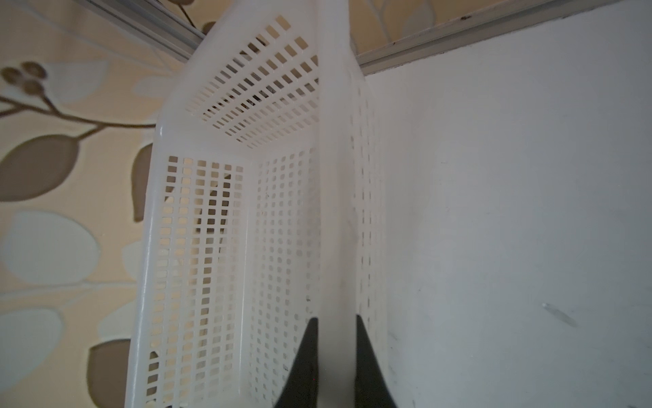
<question>Could you figure out which of the spot at pixel 602,268 and the spot at pixel 82,318 is farther away? Return JSON.</question>
<answer>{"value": "spot at pixel 82,318"}</answer>
<question>Could you figure out which of the spot at pixel 581,109 and the spot at pixel 193,346 is farther away? Return JSON.</question>
<answer>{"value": "spot at pixel 193,346"}</answer>
<question>Could you figure out which of the spot at pixel 188,357 and the spot at pixel 568,90 is farther away? Return JSON.</question>
<answer>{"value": "spot at pixel 188,357"}</answer>
<question>Work out how far the spot at pixel 460,125 is from the camera's viewpoint. Report lengths in centimeters. Return JSON.</question>
<answer>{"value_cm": 17.6}</answer>
<question>How far is the spot at pixel 188,357 from the spot at pixel 460,125? Report lengths in centimeters. Return JSON.</question>
<answer>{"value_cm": 32.6}</answer>
<question>How far would I have to move to get from the spot at pixel 602,268 to the spot at pixel 82,318 in a straight line? Report lengths in centimeters. Return JSON.</question>
<answer>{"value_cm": 48.3}</answer>
